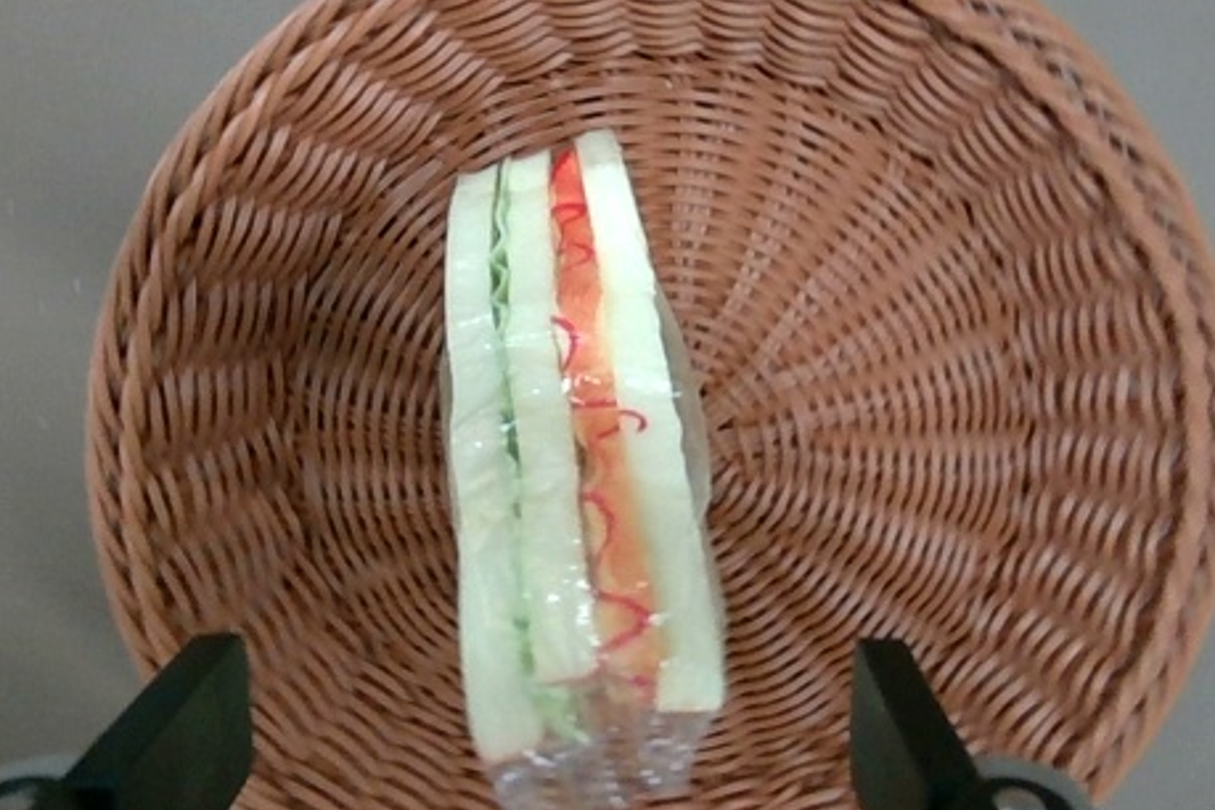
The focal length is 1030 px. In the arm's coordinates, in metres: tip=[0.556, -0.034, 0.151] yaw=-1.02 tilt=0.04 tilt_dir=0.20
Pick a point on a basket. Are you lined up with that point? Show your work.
Basket: pixel (946, 289)
Where the gripper would land: (568, 575)
Error right in the picture ≈ 0.105 m
Error up in the picture ≈ 0.045 m
Picture right, in the arm's axes = (cos(yaw), sin(yaw)) = (cos(-1.02), sin(-1.02)) = (0.523, -0.852)
Picture up, in the arm's axes = (-sin(yaw), cos(yaw)) = (0.852, 0.523)
Move = error right · picture right + error up · picture up = 0.105 · (0.523, -0.852) + 0.045 · (0.852, 0.523) = (0.093, -0.066) m
Target = tip + move = (0.556, -0.034) + (0.093, -0.066) = (0.649, -0.100) m
Distance to move = √(0.093² + (-0.066)²) = 0.114 m
Lined up (within 0.02 m)? 0.114 ≥ 0.02, so no
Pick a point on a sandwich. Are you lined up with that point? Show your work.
Sandwich: pixel (575, 469)
Where the gripper would land: (568, 575)
Error right in the picture ≈ 0.001 m
Error up in the picture ≈ 0.016 m
Picture right, in the arm's axes = (cos(yaw), sin(yaw)) = (cos(-1.02), sin(-1.02)) = (0.523, -0.852)
Picture up, in the arm's axes = (-sin(yaw), cos(yaw)) = (0.852, 0.523)
Move = error right · picture right + error up · picture up = 0.001 · (0.523, -0.852) + 0.016 · (0.852, 0.523) = (0.014, 0.008) m
Target = tip + move = (0.556, -0.034) + (0.014, 0.008) = (0.570, -0.026) m
Distance to move = √(0.014² + 0.008²) = 0.016 m
Lined up (within 0.02 m)? 0.016 < 0.02, so yes
